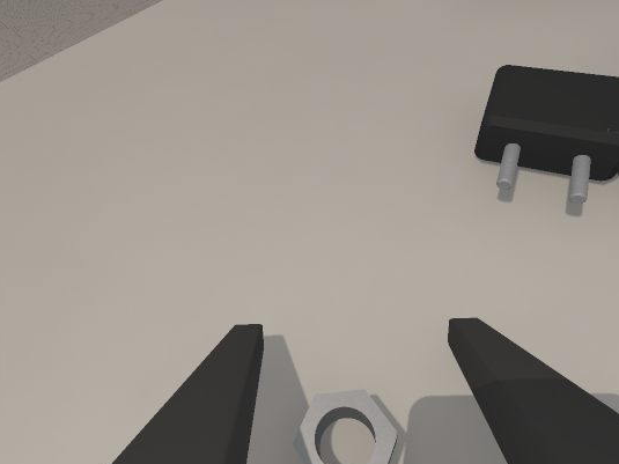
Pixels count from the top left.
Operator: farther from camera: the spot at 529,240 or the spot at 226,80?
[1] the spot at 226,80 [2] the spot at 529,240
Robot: 1
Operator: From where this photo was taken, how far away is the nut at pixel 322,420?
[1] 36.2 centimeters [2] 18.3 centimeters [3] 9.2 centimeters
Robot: 3
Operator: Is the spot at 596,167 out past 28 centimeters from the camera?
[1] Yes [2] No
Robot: 2
